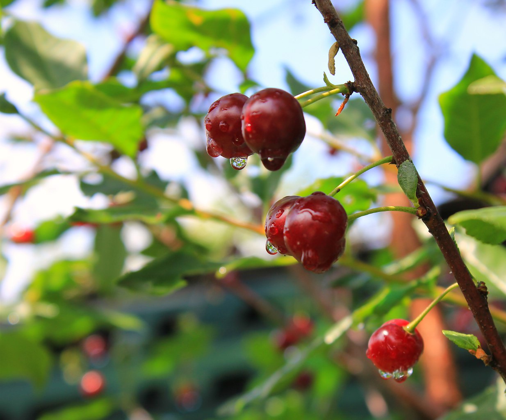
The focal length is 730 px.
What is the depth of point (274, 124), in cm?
16.6
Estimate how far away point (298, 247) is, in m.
0.173
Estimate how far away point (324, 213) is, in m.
0.171
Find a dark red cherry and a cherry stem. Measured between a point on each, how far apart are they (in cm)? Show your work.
Dark red cherry: pixel (273, 126), depth ≈ 16.6 cm
Cherry stem: pixel (360, 173), depth ≈ 17.5 cm
Offset across the image ≈ 2.3 cm
Depth offset = 17.5 - 16.6 = 0.9 cm
Total distance = √(offset across the image² + depth offset²) = √(2.3² + 0.9²) = 2.5 cm
